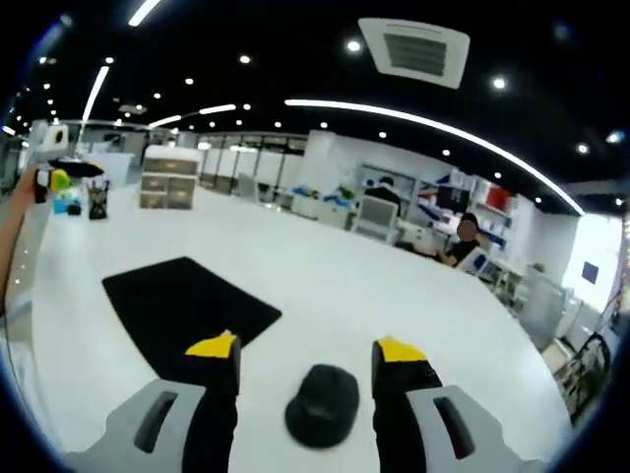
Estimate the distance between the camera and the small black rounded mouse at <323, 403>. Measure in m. 0.14
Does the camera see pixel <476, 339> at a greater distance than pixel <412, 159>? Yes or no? no
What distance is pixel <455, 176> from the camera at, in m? 3.66
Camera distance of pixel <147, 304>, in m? 0.22
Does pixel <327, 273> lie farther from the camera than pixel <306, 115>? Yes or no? no
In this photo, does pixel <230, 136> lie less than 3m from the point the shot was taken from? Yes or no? no
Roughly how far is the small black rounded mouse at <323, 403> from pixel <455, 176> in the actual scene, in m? 5.05
